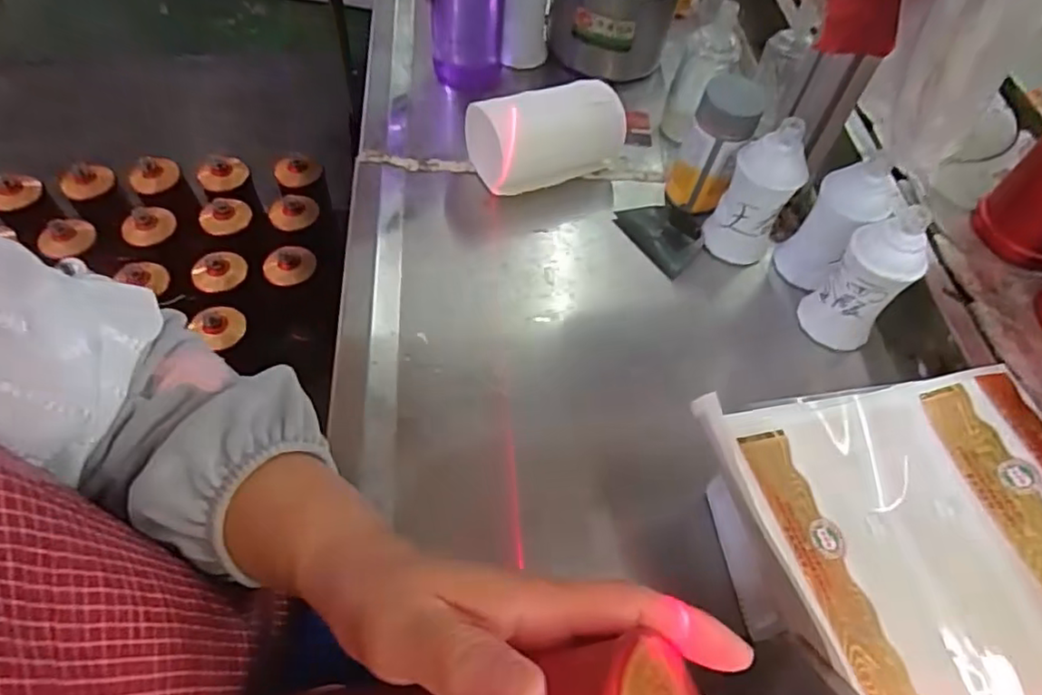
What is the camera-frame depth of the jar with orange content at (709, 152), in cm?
52.5
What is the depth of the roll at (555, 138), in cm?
56.0
